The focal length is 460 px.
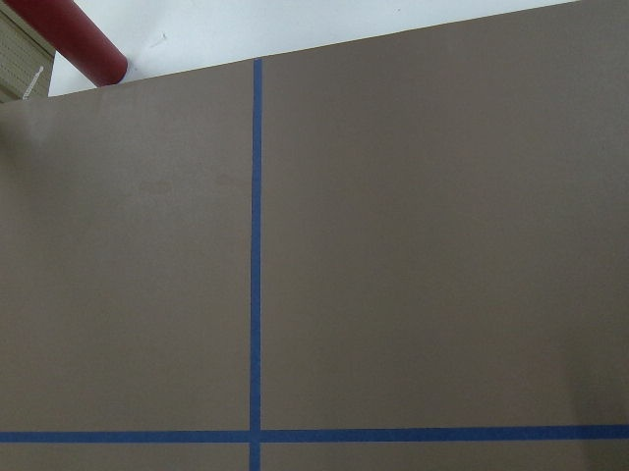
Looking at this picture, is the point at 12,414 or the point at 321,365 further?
the point at 12,414

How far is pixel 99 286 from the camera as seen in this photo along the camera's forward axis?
48.3 centimetres

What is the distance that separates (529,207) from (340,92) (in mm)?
223

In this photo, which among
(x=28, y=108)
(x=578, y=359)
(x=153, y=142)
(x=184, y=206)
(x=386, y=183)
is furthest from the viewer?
(x=28, y=108)

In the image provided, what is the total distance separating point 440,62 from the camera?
1.546 ft

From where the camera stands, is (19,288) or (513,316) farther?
(19,288)

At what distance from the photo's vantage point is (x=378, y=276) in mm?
421

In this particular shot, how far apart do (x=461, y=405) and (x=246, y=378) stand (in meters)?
0.189

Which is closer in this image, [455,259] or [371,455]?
[371,455]

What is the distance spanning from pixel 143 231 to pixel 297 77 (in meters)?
0.237

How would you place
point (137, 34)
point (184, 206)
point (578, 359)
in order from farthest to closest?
1. point (137, 34)
2. point (184, 206)
3. point (578, 359)

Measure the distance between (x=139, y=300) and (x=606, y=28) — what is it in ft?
1.761

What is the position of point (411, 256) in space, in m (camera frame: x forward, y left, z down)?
(0.419, -0.088, 0.017)

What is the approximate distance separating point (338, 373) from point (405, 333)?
69mm

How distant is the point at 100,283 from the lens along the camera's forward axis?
485 mm

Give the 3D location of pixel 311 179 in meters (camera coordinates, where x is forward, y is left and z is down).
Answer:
(0.465, 0.004, -0.060)

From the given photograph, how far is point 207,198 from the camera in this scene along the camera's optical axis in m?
0.485

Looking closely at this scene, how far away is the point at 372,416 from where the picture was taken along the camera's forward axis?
387mm

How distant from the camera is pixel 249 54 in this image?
0.657 meters

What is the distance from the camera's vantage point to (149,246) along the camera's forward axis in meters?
0.484

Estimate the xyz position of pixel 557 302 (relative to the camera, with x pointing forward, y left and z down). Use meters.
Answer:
(0.381, -0.202, 0.054)

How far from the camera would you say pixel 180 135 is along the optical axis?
0.518 m

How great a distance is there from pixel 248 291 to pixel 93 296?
6.77 inches
